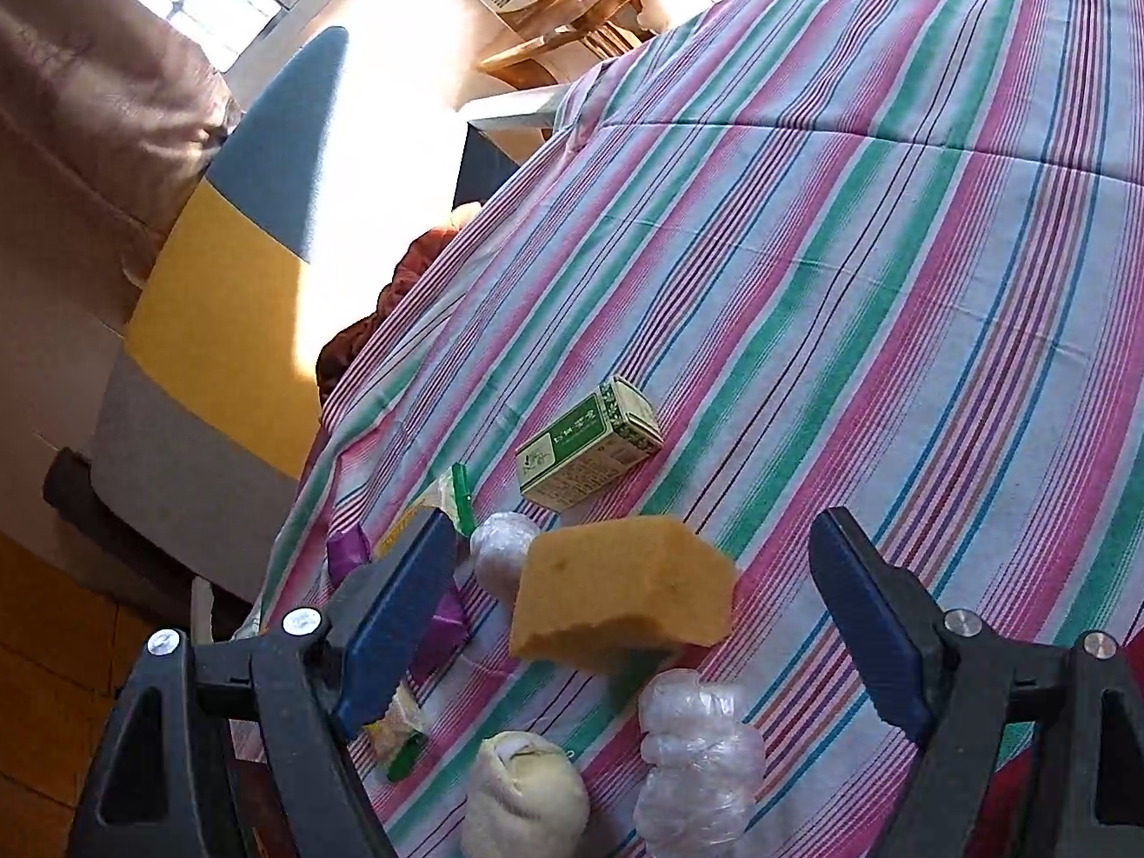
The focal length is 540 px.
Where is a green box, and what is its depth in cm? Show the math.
Location: (591, 457)
Edge pixels: (561, 416), (612, 483)
Span in pixels = √((612 - 561)² + (483 - 416)²) = 84 px
True span ≈ 4.2 cm
Depth = focal length × true span / span in pixels = 540 × 4.2 / 84 = 27.0 cm
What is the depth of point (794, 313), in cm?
24.8
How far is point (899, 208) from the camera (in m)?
0.235
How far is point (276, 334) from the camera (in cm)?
82.3
